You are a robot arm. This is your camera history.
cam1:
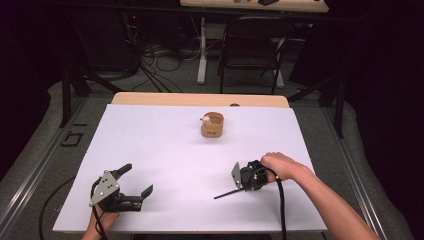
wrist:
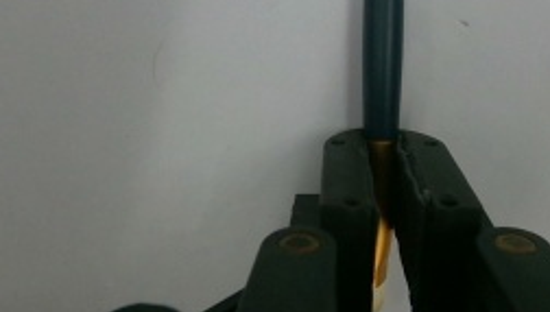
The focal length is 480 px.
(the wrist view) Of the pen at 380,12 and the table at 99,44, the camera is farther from the table.
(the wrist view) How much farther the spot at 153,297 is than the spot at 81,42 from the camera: 20 millimeters.
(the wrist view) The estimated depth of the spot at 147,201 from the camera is 114 millimeters.
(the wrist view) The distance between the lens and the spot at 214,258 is 119 millimeters.
